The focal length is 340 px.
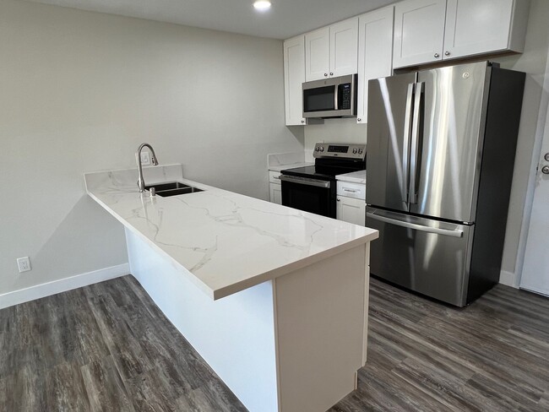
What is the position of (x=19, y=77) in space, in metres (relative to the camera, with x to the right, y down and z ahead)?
(-1.93, -0.98, 2.57)

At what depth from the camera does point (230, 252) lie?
1360 mm

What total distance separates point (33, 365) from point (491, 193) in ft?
10.8

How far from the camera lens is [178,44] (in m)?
3.22

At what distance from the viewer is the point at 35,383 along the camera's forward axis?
76.2 inches

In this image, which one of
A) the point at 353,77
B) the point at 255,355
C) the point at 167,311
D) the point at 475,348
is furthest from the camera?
the point at 353,77

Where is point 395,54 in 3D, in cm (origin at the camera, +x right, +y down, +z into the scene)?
(103, -129, 289)

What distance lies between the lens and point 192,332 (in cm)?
213

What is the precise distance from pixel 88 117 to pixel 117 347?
1.88m

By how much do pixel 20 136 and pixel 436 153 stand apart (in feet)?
10.3

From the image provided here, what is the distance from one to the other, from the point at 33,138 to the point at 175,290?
1.71 metres

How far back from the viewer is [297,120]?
3979 mm

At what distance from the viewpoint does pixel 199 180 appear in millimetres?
3566

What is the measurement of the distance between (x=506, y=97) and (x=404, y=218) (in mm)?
1082

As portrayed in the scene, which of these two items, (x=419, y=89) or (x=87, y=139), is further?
(x=87, y=139)

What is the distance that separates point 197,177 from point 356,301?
2.37 meters

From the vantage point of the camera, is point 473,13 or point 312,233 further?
point 473,13

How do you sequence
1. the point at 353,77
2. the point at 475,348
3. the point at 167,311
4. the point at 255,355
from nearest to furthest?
the point at 255,355, the point at 475,348, the point at 167,311, the point at 353,77

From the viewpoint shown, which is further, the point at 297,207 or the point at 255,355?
the point at 297,207

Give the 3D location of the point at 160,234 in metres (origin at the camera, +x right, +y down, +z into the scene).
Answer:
(-0.54, 0.13, 1.61)

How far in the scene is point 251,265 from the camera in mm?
1225

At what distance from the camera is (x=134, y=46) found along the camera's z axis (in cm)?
300

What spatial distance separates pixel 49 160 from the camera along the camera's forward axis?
277 cm
